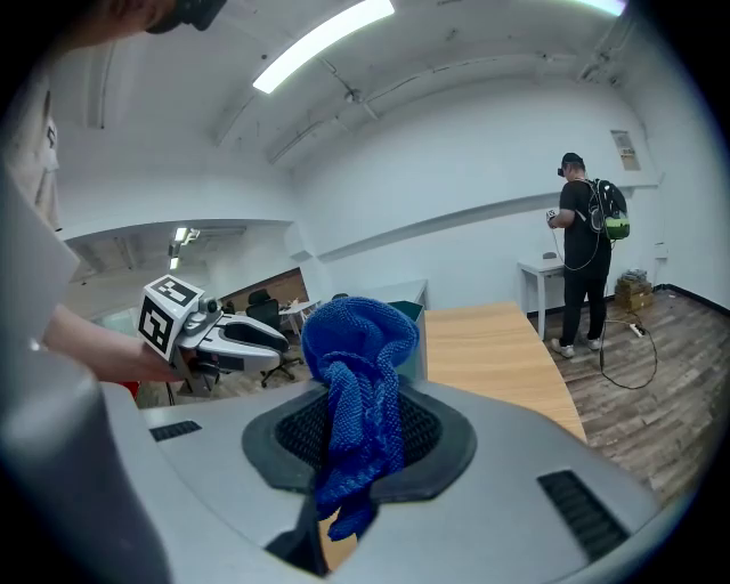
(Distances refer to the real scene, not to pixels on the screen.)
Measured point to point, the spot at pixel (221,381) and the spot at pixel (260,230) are 3.08 m apart.
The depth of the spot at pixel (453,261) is 2.05 m.
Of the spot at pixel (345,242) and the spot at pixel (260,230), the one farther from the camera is the spot at pixel (260,230).
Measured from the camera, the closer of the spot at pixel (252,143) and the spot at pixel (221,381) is the spot at pixel (252,143).
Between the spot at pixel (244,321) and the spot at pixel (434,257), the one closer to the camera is the spot at pixel (244,321).
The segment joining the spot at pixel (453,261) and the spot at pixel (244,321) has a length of 2.31 m.
